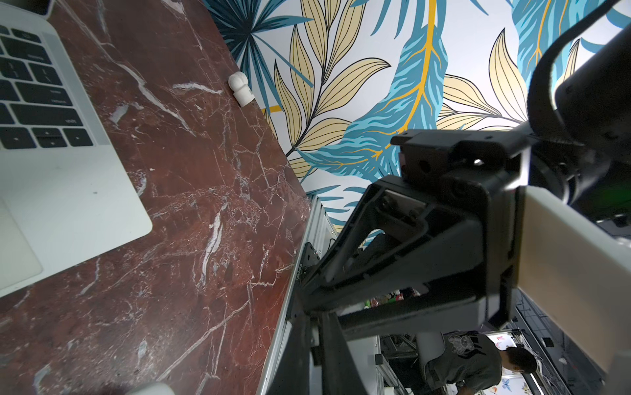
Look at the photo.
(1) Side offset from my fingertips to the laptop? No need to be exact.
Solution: That's 21 centimetres to the left.
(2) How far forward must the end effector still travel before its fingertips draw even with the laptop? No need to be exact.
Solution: 10 centimetres in the pointing direction.
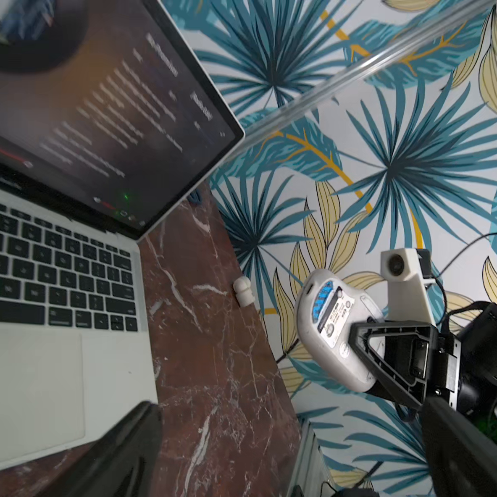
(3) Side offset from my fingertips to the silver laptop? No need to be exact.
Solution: That's 20 centimetres to the left.
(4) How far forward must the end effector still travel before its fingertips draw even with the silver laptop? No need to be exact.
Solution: 21 centimetres in the pointing direction.
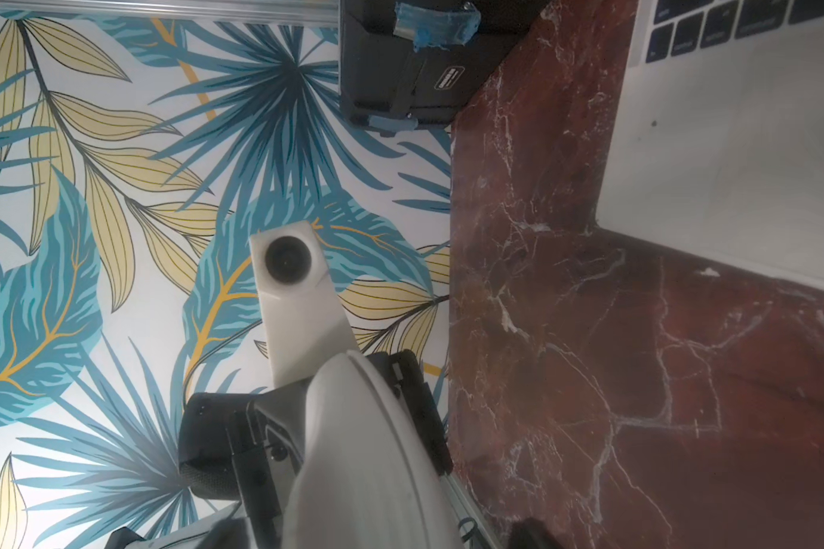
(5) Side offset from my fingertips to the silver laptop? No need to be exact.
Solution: That's 17 centimetres to the right.
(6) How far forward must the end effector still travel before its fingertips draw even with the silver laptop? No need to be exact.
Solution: 12 centimetres in the pointing direction.
